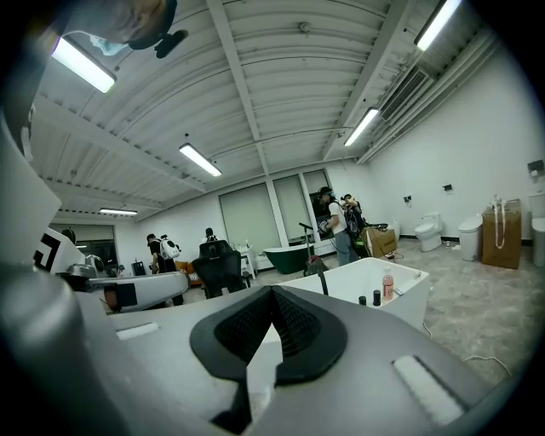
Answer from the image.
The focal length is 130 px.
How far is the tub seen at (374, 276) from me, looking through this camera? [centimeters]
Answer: Approximately 96.2 cm.
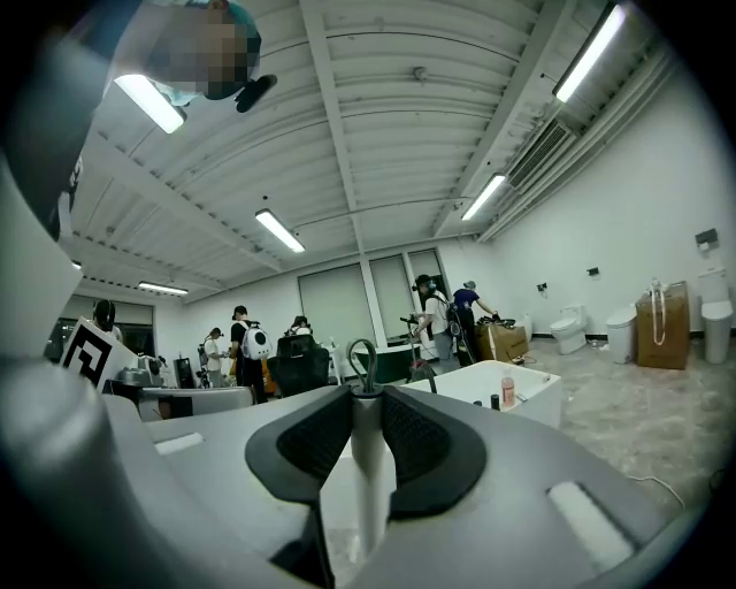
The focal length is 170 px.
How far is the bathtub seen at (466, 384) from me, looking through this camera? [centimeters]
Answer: Approximately 114.9 cm.
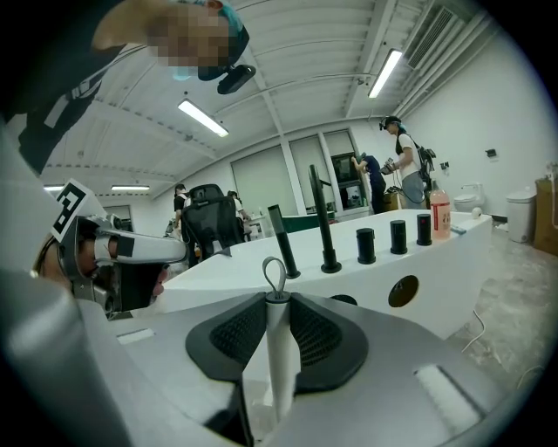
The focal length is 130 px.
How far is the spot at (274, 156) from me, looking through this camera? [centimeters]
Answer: Approximately 319.1 cm.
